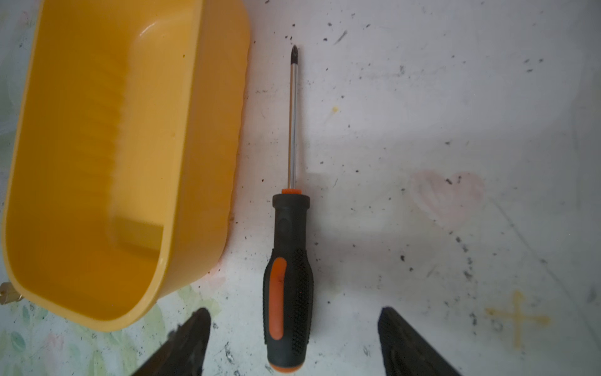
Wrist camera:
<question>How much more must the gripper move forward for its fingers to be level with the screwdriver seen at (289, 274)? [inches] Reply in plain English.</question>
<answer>The fingertips would draw level with the screwdriver seen at (289, 274) after a forward move of 1.1 inches.</answer>
